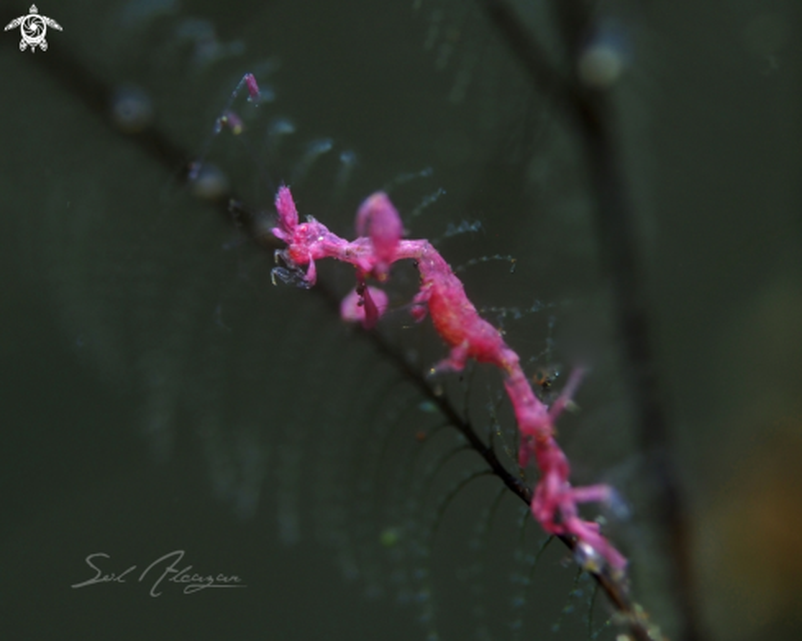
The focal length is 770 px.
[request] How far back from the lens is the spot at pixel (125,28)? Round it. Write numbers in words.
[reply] one inch
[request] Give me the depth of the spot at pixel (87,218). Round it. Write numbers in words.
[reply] one inch
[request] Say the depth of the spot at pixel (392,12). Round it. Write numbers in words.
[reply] one inch
